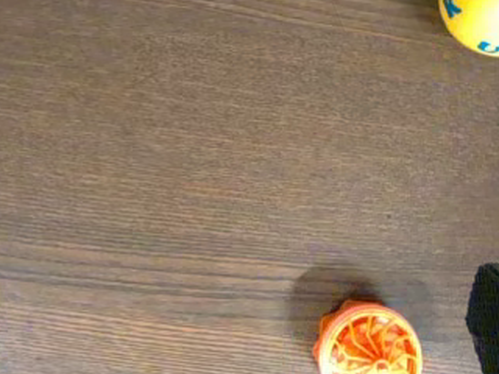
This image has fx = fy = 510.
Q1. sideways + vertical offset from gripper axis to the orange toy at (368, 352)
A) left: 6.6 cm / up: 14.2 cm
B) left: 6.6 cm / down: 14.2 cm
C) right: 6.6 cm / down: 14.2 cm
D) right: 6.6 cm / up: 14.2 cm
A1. C

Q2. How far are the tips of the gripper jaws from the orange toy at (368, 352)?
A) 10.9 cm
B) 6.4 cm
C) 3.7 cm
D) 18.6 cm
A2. D

